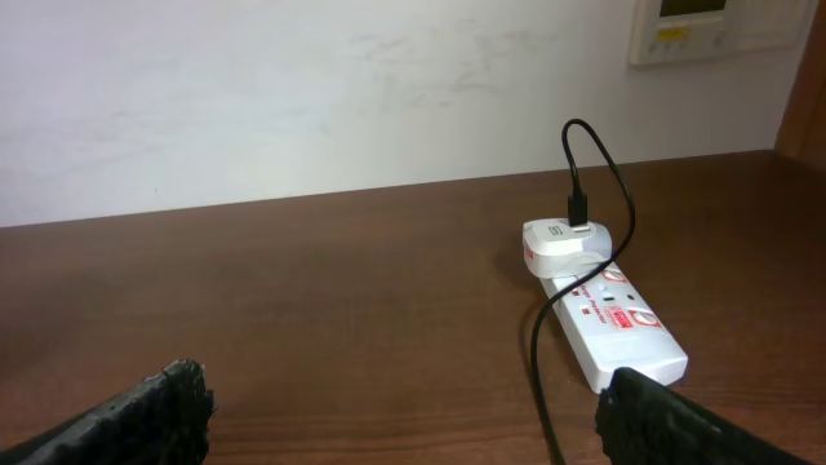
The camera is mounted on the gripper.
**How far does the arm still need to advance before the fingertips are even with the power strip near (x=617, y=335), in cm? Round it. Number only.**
16

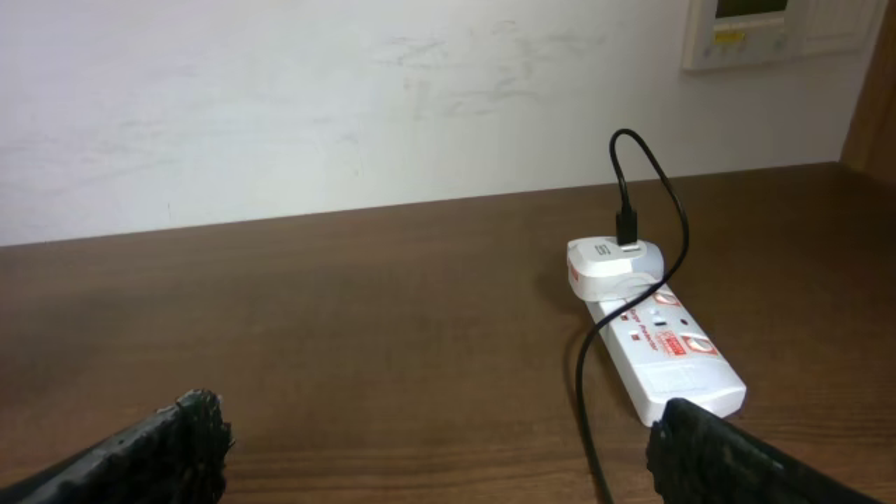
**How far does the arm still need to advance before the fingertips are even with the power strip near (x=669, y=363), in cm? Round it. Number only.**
16

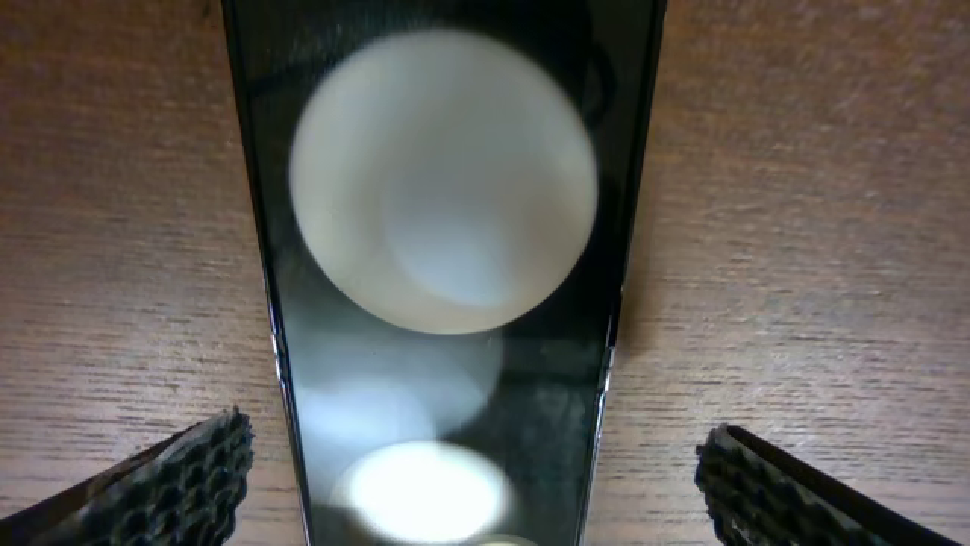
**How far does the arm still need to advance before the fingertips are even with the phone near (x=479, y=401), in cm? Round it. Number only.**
2

